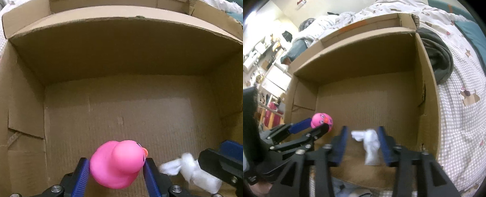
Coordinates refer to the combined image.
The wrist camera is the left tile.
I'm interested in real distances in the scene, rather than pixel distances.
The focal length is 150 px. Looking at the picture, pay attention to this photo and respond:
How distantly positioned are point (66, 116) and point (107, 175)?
10.7 cm

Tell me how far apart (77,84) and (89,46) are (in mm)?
73

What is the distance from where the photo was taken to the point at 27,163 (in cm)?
11.2

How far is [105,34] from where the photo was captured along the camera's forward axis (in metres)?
0.13

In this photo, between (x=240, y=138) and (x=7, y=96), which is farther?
(x=240, y=138)

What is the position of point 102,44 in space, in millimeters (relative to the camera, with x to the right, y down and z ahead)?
(-18, -56, 142)

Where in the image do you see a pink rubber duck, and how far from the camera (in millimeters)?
[118,167], 99 millimeters

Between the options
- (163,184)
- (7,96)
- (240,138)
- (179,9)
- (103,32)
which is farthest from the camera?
(179,9)

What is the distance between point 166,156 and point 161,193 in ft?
0.36

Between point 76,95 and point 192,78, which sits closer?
point 76,95

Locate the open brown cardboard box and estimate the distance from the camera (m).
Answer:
[141,62], 0.179 m

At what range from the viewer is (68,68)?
0.17 metres

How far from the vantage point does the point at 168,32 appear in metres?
0.13

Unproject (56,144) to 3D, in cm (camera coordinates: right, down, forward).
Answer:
(-8.3, 5.7, 16.7)

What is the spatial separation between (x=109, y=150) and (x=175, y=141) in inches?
4.22

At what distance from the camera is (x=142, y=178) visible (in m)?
0.16

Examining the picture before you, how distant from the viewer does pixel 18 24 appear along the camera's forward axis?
11.9 centimetres

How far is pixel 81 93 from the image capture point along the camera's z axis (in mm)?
194

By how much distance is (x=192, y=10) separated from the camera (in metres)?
0.24
